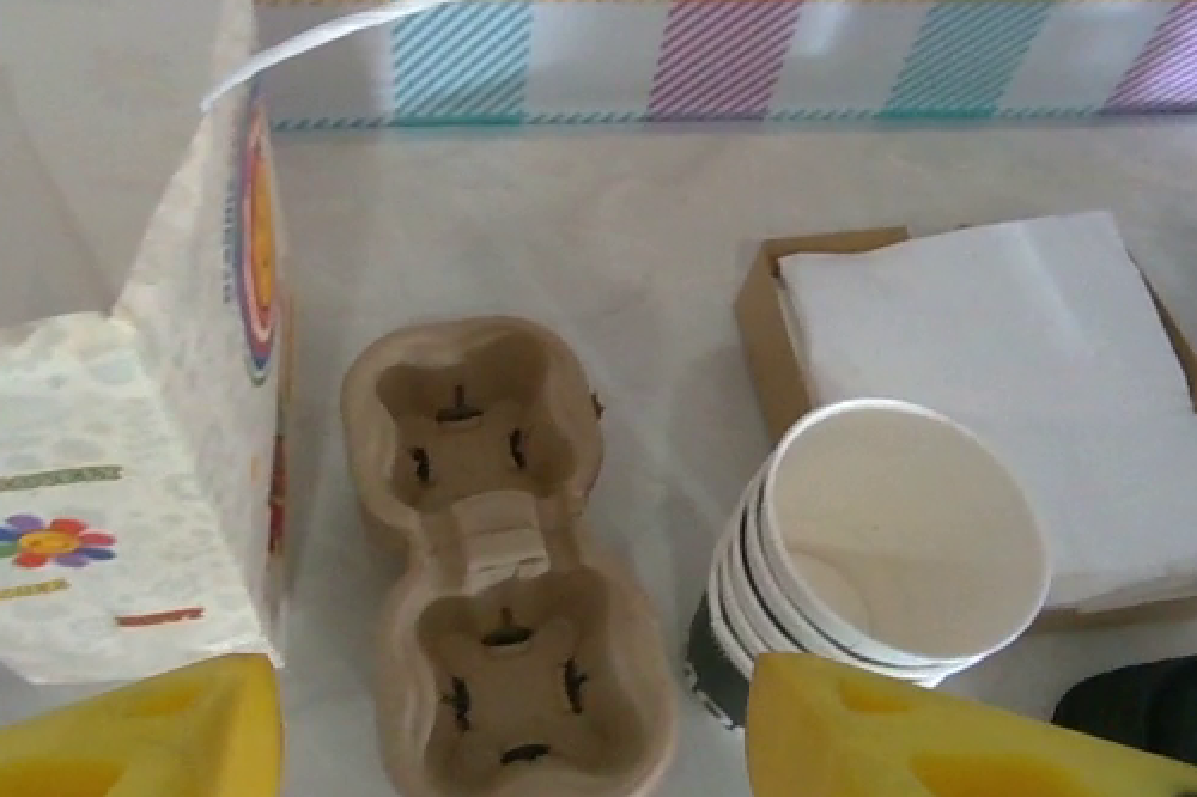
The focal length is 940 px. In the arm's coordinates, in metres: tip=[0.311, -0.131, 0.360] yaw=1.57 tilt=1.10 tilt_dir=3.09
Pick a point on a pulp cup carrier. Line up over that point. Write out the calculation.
Pulp cup carrier: pixel (496, 563)
Where the gripper would land: below the image
Gap right in the image ≈ 0.018 m
Gap up in the image ≈ 0.129 m
Image right, in the arm's axes = (cos(yaw), sin(yaw)) = (cos(1.57), sin(1.57)) = (0.001, 1.000)
Image up, in the arm's axes = (-sin(yaw), cos(yaw)) = (-1.000, 0.001)
Move = gap right × image right + gap up × image up = 0.018 × (0.001, 1.000) + 0.129 × (-1.000, 0.001) = (-0.129, 0.018) m
Target = tip + move = (0.311, -0.131) + (-0.129, 0.018) = (0.182, -0.113) m
Length of the move = √((-0.129)² + 0.018²) = 0.130 m
Already lined up (within 0.02 m)? 0.130 ≥ 0.02, so no
